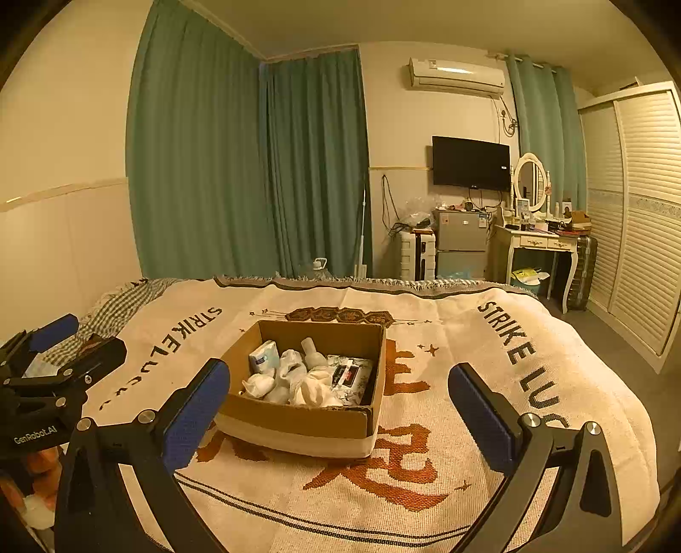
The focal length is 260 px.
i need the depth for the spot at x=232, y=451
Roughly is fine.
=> 0.3 m
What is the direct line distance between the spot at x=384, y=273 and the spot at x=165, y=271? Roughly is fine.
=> 1.8 m
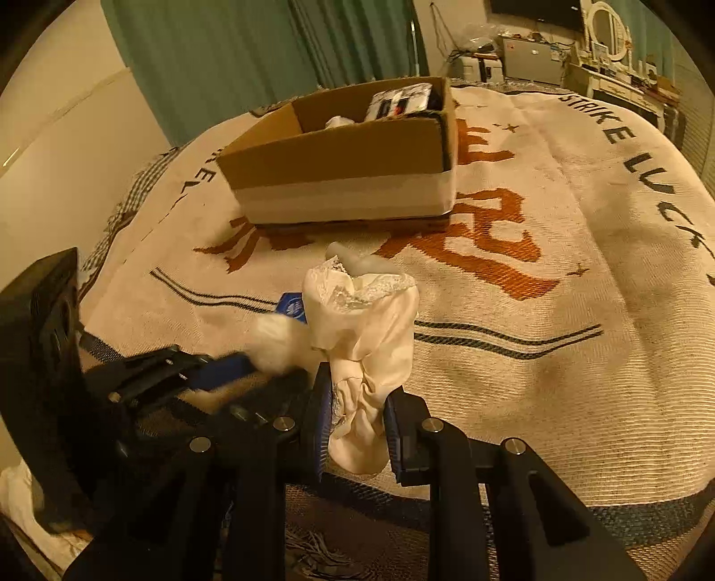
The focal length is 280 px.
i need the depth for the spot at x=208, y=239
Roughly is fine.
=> 0.3 m
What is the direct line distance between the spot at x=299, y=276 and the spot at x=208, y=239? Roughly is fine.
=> 0.2 m
